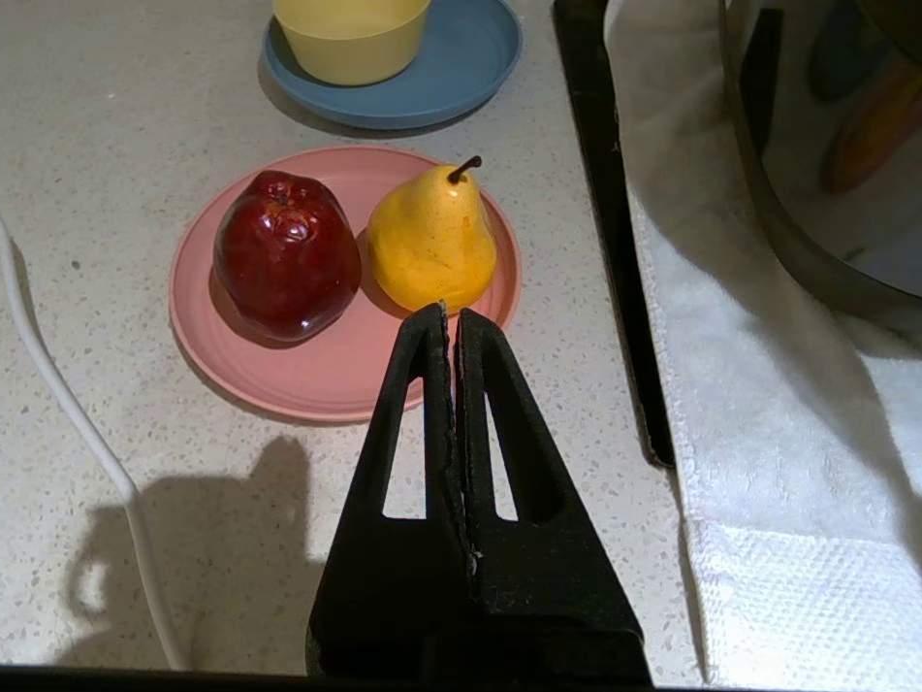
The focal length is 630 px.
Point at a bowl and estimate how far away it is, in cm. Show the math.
Pixel: (352, 37)
Edge pixels: (288, 42), (419, 42)
Apparent span = 419 - 288 = 131 px
Actual span ~ 9.3 cm
Depth = focal length * actual span / apparent span = 630 * 9.3 / 131 = 44.7 cm
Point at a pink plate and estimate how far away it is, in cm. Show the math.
Pixel: (313, 379)
Edge pixels: (178, 246), (379, 290)
Apparent span = sqrt((379 - 178)**2 + (290 - 246)**2) = 206 px
Actual span ~ 11.9 cm
Depth = focal length * actual span / apparent span = 630 * 11.9 / 206 = 36.4 cm
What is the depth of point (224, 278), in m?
0.316
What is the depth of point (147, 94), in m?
0.470
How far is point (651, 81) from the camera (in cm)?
43.8
